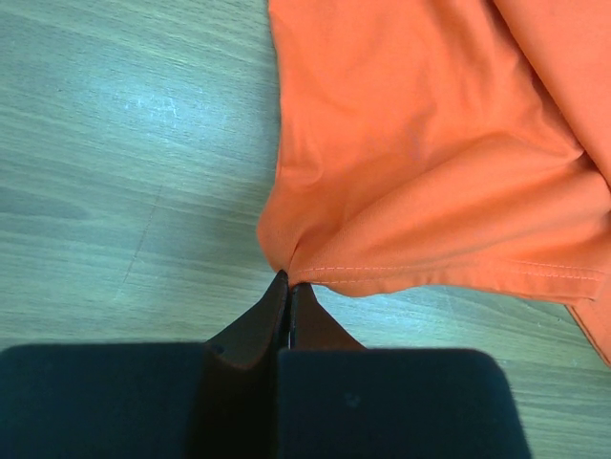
Checking: how far is the point at <202, 315> from my camera right now? A rough figure will do.
=> Looking through the camera, the point at <202, 315> is about 20cm away.
If I'm looking through this camera, how far away is the point at <49, 134>? A rough figure will do.
=> Measured from the camera, the point at <49, 134> is 17cm away.
How far are the point at <25, 289> and the point at <169, 248> from each other? A rough figure will do.
=> Going straight from the point at <25, 289> to the point at <169, 248> covers 7cm.
distance the point at <391, 14> and the point at <436, 53>
A rough figure will do.
=> distance from the point at <391, 14> to the point at <436, 53> is roughly 3cm
Guess how far the point at <193, 333> is from the lens. A rough figure will do.
=> Along the camera's viewing axis, the point at <193, 333> is 20cm out.
Could you estimate how far the point at <169, 248> is from the camera? A rough figure will do.
=> The depth of the point at <169, 248> is 19cm.
